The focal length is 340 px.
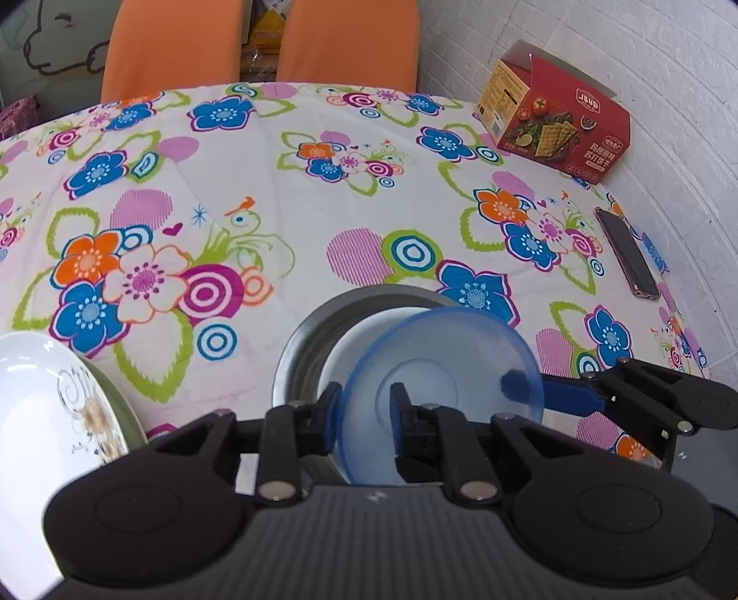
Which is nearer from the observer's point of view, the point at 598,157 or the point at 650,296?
the point at 650,296

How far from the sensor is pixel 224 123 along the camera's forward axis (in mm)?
326

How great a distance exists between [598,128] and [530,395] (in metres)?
0.479

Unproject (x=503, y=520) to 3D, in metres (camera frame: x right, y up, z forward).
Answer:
(0.023, -0.039, 0.052)

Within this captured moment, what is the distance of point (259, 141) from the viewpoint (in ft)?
1.050

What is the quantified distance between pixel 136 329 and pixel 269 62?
1070 millimetres

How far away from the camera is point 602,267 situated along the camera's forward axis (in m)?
0.376

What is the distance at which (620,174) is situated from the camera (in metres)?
0.474

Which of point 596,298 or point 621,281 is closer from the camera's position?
point 596,298

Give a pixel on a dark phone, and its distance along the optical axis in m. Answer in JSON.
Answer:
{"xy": [627, 254], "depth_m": 0.402}

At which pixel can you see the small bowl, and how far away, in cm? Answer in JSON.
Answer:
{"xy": [443, 369], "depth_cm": 16.1}

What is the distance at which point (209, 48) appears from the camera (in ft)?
1.823

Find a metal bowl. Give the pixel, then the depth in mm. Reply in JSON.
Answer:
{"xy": [300, 342], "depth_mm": 176}

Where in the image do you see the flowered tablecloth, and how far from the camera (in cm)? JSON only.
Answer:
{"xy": [323, 222], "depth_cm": 28.4}

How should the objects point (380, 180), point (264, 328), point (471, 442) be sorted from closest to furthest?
point (471, 442) → point (264, 328) → point (380, 180)

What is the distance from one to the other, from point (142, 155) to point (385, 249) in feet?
0.914

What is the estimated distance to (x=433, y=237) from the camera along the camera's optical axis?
1.016 ft

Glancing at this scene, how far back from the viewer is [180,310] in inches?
8.28

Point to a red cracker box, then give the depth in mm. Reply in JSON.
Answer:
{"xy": [554, 116], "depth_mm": 393}

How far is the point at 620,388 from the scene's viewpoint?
12.9 centimetres

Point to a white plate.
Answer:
[42,416]

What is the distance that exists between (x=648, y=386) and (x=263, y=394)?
0.217 metres

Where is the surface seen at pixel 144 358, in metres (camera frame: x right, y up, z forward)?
(-0.156, -0.034, 0.186)
